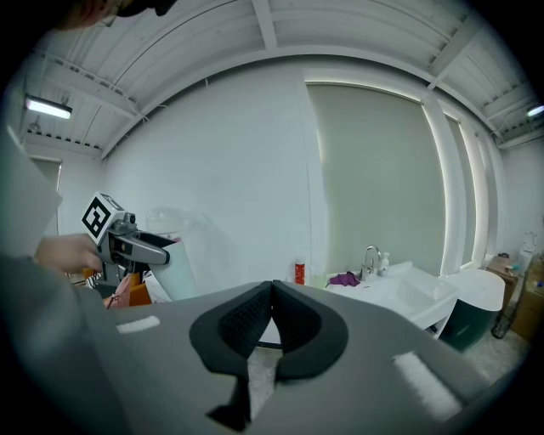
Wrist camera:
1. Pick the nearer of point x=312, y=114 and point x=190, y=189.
Point x=312, y=114
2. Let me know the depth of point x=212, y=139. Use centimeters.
91 centimeters
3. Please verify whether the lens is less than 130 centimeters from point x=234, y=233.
Yes
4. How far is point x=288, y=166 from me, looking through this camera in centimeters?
81 centimeters
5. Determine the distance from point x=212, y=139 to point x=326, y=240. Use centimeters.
122 centimeters
